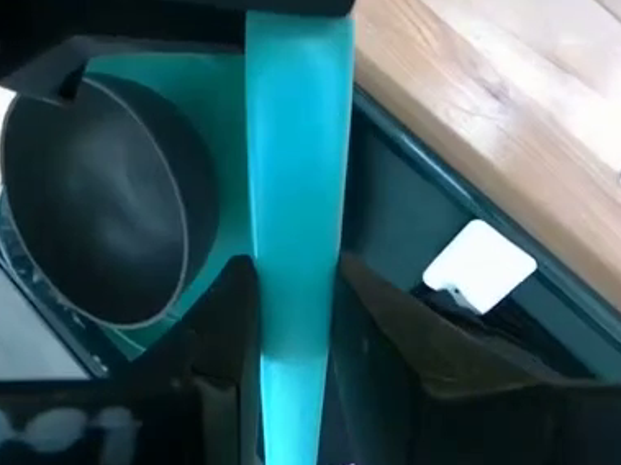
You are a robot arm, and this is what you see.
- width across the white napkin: 0.037 metres
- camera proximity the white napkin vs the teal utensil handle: The teal utensil handle
